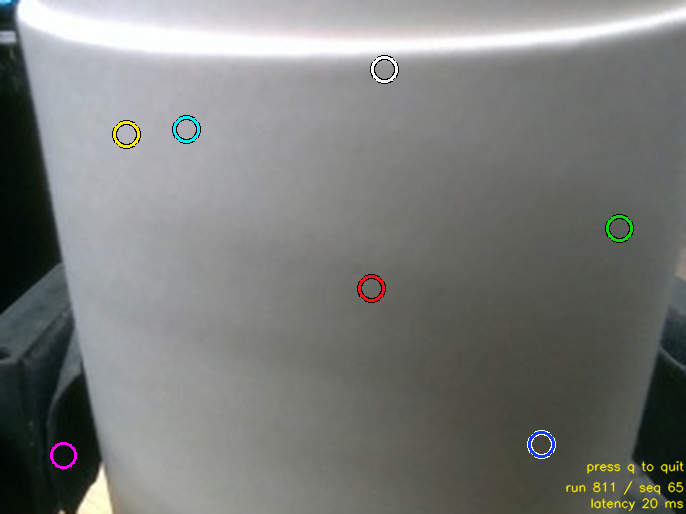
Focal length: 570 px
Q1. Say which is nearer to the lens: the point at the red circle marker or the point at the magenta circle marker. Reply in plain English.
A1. Of the point at the red circle marker and the point at the magenta circle marker, nearest the camera position is the point at the red circle marker.

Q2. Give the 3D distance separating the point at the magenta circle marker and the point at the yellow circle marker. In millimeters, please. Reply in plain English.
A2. The real-world distance between the point at the magenta circle marker and the point at the yellow circle marker is approximately 46 mm.

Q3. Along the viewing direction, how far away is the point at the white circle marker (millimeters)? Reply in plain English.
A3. The distance from the camera to the point at the white circle marker is 37 mm.

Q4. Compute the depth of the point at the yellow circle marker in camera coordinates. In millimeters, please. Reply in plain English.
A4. Judging by eye, the point at the yellow circle marker is 42 mm from the camera.

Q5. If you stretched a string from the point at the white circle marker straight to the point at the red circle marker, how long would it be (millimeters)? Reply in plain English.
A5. The vector from the point at the white circle marker to the point at the red circle marker has a length of 16 mm.

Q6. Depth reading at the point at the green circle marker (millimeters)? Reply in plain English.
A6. The point at the green circle marker lies at roughly 47 mm from the camera.

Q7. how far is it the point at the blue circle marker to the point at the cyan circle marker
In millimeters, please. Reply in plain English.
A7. The point at the blue circle marker and the point at the cyan circle marker sit about 43 mm from each other.

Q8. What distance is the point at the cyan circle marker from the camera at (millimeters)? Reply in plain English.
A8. The camera sees the point at the cyan circle marker at a depth of 40 mm.

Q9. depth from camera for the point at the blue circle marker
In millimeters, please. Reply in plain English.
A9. The point at the blue circle marker is at a depth of 55 mm.

